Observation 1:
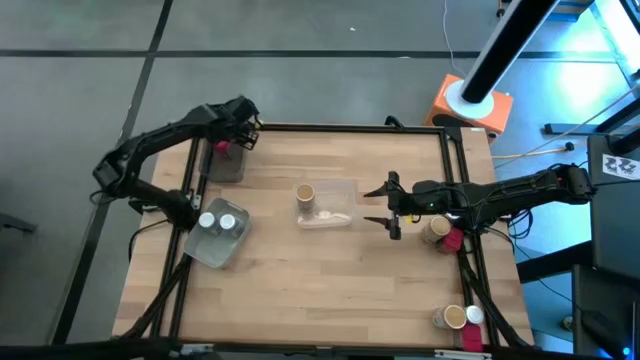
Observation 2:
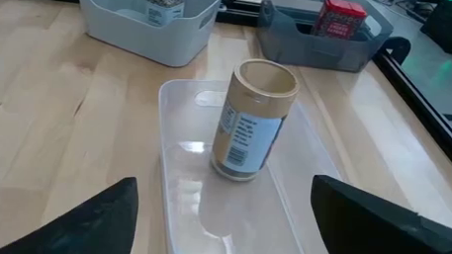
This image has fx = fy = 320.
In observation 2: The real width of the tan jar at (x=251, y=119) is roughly 6 centimetres.
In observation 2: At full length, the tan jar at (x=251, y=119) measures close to 12 centimetres.
